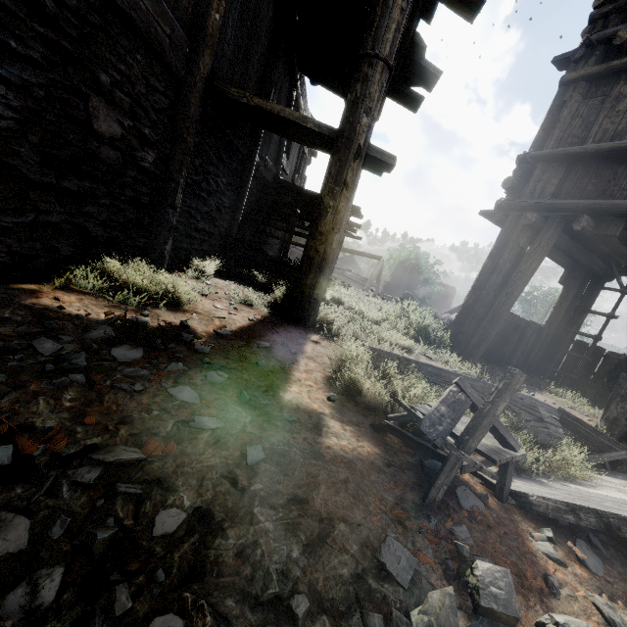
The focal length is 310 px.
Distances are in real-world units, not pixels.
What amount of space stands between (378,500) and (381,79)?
4388 mm

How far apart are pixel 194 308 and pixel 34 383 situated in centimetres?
195

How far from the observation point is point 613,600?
4.53 ft

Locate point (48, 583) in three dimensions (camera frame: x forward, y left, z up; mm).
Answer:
(851, 719, -732)

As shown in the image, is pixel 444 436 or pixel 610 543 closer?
pixel 444 436

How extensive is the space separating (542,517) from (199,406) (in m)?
2.01

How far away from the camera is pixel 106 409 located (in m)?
1.41

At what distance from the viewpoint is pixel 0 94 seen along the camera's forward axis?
1921 mm

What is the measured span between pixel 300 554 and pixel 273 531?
12 centimetres

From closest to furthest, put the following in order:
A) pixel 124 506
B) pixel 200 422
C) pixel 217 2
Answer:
pixel 124 506
pixel 200 422
pixel 217 2

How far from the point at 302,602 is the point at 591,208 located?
6007mm

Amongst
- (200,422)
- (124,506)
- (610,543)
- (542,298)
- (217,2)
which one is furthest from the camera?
(542,298)

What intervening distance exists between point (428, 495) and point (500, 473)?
56 centimetres

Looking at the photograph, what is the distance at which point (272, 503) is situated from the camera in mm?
1280

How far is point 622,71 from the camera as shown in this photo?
4.77 meters

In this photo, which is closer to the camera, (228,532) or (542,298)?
(228,532)

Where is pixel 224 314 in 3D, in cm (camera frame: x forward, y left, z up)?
(346, 98, -2)

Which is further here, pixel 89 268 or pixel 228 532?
pixel 89 268

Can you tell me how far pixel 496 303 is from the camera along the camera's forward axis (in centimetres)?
552

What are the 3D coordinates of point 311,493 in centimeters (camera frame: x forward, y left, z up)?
(138, 1, -79)

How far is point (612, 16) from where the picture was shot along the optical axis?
5.03 meters

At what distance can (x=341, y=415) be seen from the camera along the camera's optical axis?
212cm

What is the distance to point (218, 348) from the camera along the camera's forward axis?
251cm
